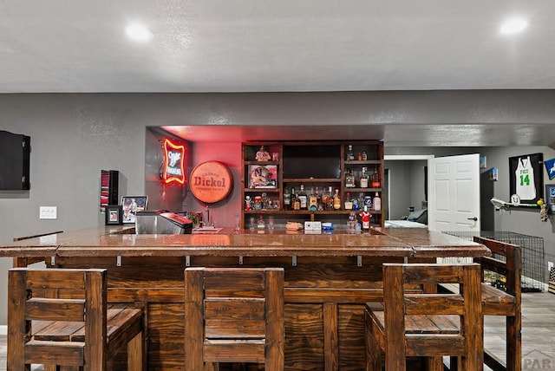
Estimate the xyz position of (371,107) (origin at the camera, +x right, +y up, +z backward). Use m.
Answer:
(0.91, 0.75, -3.41)

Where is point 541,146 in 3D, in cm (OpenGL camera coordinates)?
(353, 53, -471)

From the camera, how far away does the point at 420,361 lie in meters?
2.12

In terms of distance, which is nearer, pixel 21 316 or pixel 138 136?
pixel 21 316

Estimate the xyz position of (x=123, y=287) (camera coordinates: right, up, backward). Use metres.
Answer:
(-0.91, -0.60, -2.09)

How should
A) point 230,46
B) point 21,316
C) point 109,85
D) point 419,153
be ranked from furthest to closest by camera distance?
point 419,153 > point 109,85 > point 230,46 > point 21,316

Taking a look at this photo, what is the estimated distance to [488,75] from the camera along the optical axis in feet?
9.73

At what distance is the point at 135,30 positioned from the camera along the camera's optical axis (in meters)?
2.18

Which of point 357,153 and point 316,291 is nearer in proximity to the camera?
point 316,291

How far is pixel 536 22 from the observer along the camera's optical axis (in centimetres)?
208

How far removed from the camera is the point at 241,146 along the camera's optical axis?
4.54 metres

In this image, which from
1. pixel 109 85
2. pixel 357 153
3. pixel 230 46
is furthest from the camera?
pixel 357 153

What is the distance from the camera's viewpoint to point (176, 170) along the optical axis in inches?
166

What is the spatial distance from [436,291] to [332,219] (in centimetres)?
247

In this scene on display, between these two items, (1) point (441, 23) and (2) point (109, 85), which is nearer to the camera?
(1) point (441, 23)

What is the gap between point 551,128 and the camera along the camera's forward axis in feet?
11.6

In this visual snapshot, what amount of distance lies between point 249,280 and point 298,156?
3.36 m

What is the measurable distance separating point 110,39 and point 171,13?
590 millimetres

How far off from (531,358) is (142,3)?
368 cm

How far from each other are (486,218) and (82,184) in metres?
5.93

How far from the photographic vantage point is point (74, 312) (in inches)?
55.0

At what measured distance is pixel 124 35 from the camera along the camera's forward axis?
224 centimetres

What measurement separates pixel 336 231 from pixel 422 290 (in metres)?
2.22
